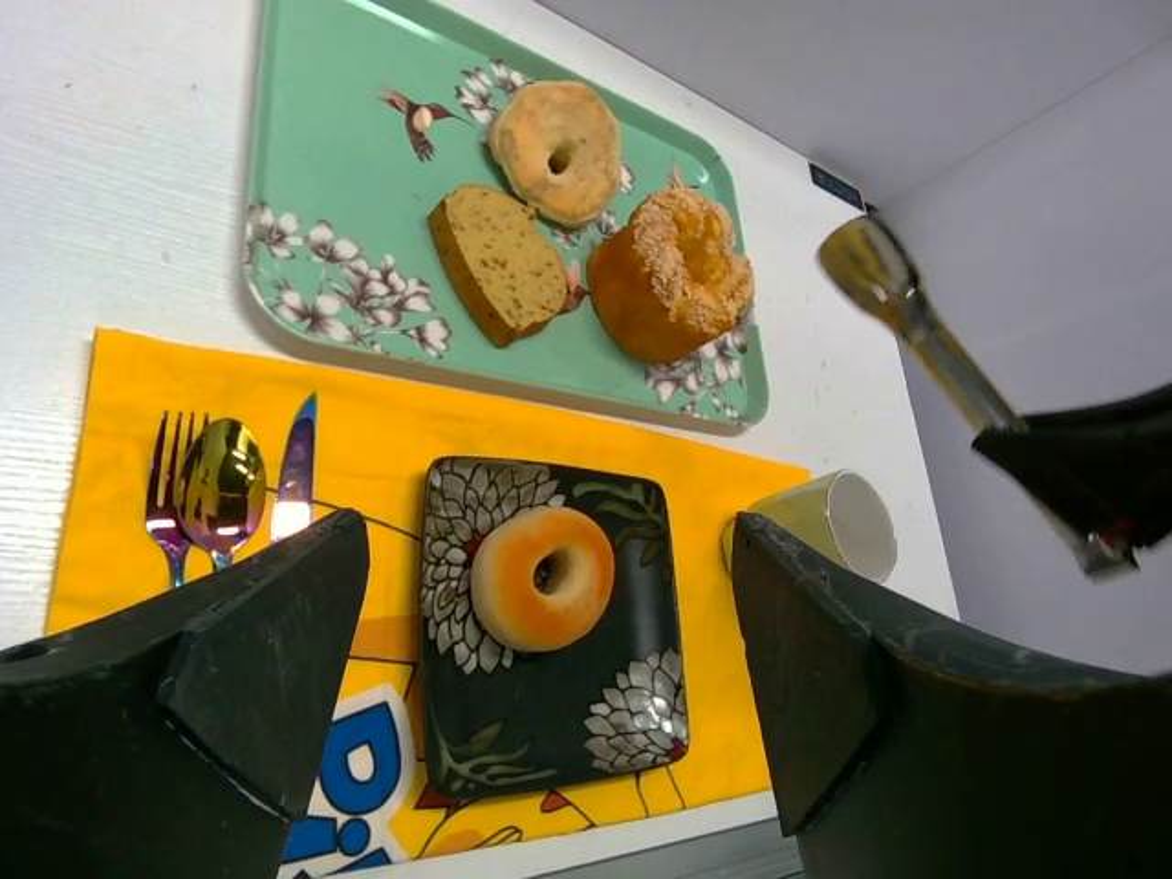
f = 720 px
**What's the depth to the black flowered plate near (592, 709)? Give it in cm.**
It's about 45.5 cm away.

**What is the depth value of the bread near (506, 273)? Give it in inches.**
Somewhere near 19.5 in.

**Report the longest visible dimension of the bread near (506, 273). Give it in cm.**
Maybe 11.2 cm.

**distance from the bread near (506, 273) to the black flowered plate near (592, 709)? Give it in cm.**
The distance is about 29.5 cm.

